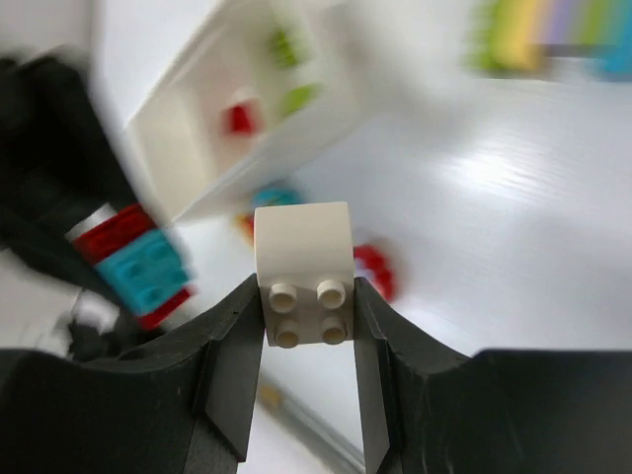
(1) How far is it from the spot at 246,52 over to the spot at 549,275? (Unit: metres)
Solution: Approximately 0.33 m.
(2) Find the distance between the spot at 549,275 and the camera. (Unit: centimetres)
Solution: Close to 29 cm.
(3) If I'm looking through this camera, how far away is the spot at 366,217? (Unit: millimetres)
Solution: It's about 375 mm away.
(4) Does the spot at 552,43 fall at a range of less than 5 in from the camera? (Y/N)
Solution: N
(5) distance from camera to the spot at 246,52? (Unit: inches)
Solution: About 15 in.
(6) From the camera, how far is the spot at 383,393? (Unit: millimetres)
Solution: 64 mm or so.
